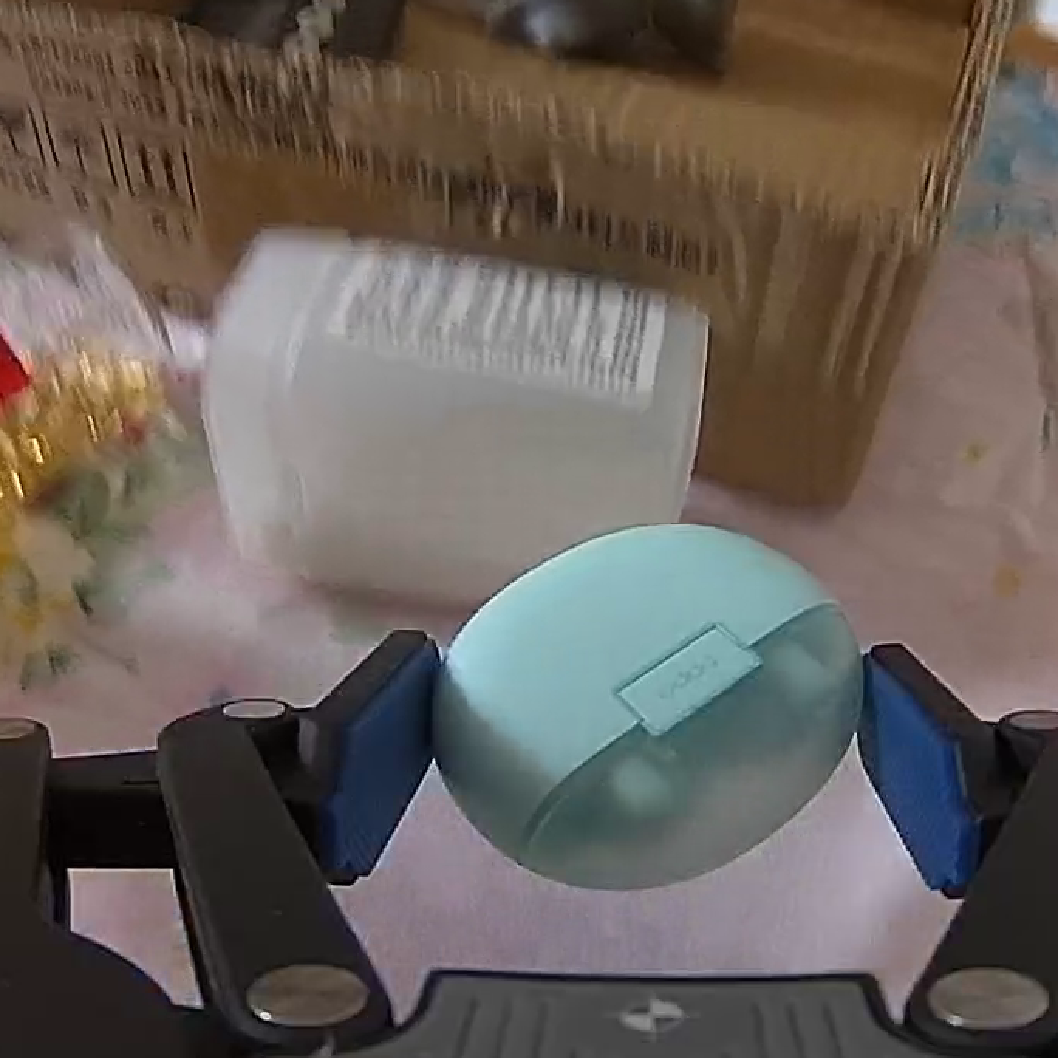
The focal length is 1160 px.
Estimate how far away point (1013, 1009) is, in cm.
5.5
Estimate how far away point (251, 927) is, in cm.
6.1
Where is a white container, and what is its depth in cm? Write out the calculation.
Position in the image: (419, 419)
Opposite edges: (205, 387), (690, 468)
Size in the image = √((690 − 205)² + (468 − 387)²) = 492 px
Physical size ≈ 8.1 cm
Depth = focal length × physical size ÷ size in the image = 1160 × 8.1 ÷ 492 = 19.1 cm
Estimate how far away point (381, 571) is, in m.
0.21
